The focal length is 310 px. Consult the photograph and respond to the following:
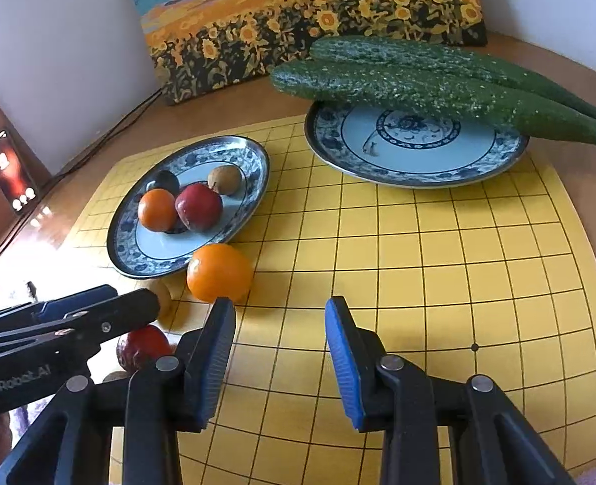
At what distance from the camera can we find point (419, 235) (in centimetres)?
16.2

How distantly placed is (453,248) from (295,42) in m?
0.339

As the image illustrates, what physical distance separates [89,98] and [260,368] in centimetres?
55.9

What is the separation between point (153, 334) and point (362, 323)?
0.349 feet

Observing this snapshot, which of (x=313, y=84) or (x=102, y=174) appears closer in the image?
(x=313, y=84)

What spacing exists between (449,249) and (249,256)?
11.7cm

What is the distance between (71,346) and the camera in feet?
0.271

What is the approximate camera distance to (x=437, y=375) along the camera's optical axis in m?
0.116

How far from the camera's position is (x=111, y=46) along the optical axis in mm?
386

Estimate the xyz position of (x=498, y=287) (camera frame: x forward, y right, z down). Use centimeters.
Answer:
(12.9, 10.0, 2.3)

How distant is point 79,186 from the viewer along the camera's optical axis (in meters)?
0.366

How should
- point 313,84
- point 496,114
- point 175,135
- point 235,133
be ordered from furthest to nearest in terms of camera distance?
1. point 175,135
2. point 235,133
3. point 313,84
4. point 496,114

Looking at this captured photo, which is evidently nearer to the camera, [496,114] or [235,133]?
[496,114]

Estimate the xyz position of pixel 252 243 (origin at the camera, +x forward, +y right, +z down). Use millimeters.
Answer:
(193, -29, 1)

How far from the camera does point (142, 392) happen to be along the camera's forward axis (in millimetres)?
63

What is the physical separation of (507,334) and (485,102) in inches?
5.22

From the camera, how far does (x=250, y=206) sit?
0.659ft

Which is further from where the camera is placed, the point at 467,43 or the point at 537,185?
the point at 467,43

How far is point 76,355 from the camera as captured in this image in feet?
0.274

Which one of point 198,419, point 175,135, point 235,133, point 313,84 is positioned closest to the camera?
point 198,419

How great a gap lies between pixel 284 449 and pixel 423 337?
8.0 centimetres

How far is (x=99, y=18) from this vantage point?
13.43 inches

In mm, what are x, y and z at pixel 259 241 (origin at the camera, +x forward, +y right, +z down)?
(193, -24, -1)
